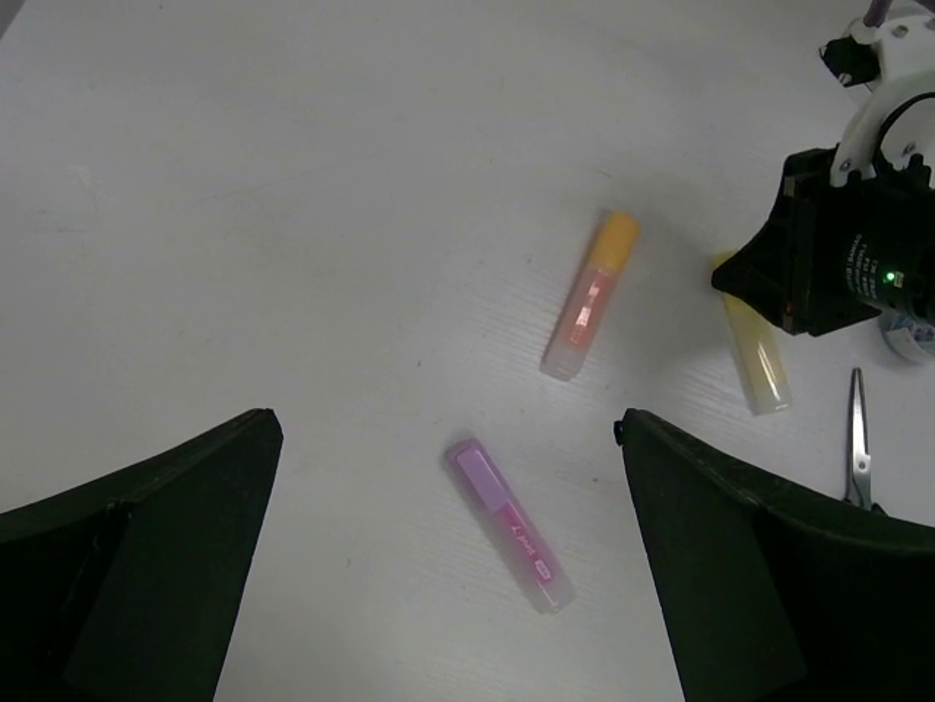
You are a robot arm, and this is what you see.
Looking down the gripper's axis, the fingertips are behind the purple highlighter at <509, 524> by 6 centimetres.
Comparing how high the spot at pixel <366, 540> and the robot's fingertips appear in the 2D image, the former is lower.
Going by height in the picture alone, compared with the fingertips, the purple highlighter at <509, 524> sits lower.
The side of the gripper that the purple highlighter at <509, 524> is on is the right.
